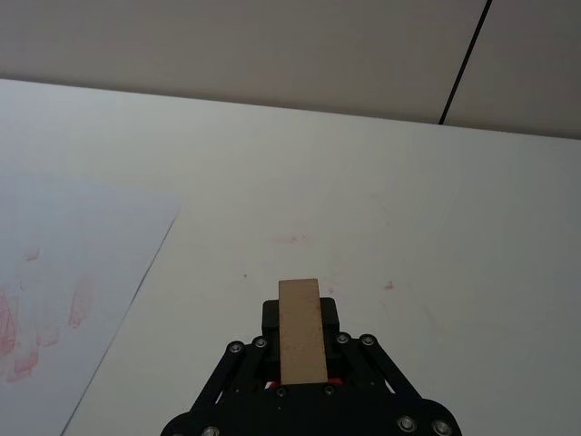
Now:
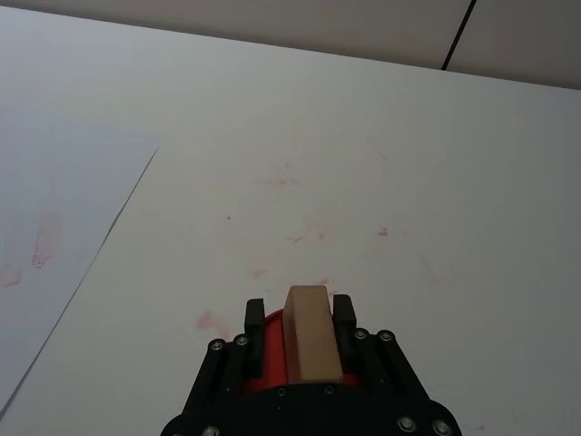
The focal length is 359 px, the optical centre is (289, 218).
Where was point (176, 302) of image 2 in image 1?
[198, 359]
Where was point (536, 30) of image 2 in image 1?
[524, 87]
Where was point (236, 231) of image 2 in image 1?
[252, 288]
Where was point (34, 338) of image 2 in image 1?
[70, 395]
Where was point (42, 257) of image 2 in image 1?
[77, 317]
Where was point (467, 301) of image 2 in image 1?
[471, 352]
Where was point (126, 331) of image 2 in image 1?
[153, 388]
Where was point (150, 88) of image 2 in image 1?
[171, 154]
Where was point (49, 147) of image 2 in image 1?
[83, 213]
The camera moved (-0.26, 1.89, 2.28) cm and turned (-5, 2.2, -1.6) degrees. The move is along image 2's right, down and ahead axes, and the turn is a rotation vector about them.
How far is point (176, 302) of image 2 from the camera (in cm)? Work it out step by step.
Same point in image 1: (198, 359)
Lens distortion: small
Corrected for the turn = (198, 359) rotated by (5, -2.2, 1.6) degrees = (183, 323)
Parallax in y = 323 - 302 = 21 px
Pixels from centre = 323 - 218 = 105 px
Depth = (focal length × move down - pixels from centre × move ahead) / parallax = (359 × 1.89 - 105 × 2.28) / 21 = (678.51 - 239.4) / 21 = 439.11 / 21 = 20.9 cm
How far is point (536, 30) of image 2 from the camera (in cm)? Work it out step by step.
Same point in image 1: (524, 87)
Lens distortion: small
Corrected for the turn = (524, 87) rotated by (5, -2.2, 1.6) degrees = (517, 61)
Parallax in y = 61 - 30 = 31 px
Pixels from centre = 61 - 218 = -157 px
Depth = (focal length × move down - pixels from centre × move ahead) / parallax = (359 × 1.89 - (-157) × 2.28) / 31 = (678.51 - (-357.96)) / 31 = 1036.47 / 31 = 33.4 cm
